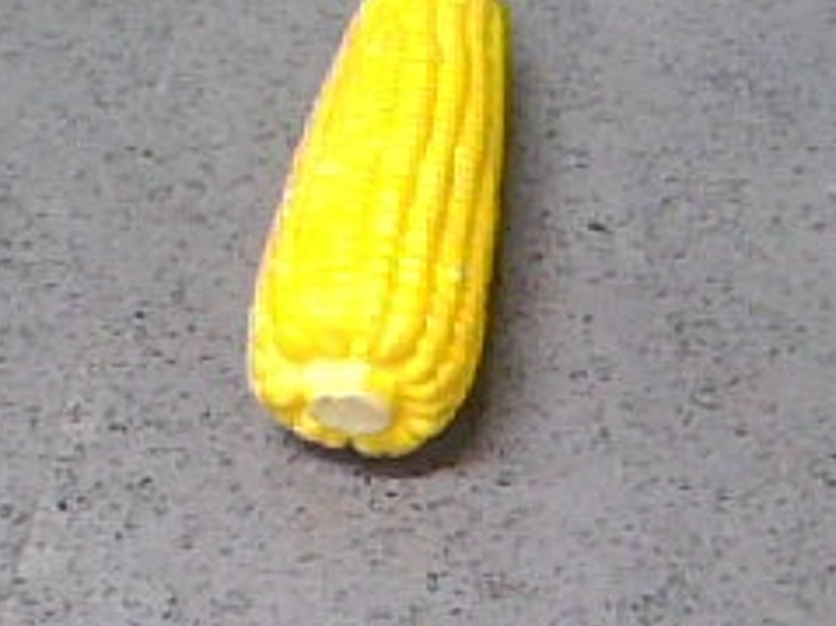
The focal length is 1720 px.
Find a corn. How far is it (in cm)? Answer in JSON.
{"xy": [365, 333], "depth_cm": 35.6}
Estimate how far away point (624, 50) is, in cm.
49.1
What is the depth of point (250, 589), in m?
0.360
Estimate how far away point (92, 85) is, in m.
0.488
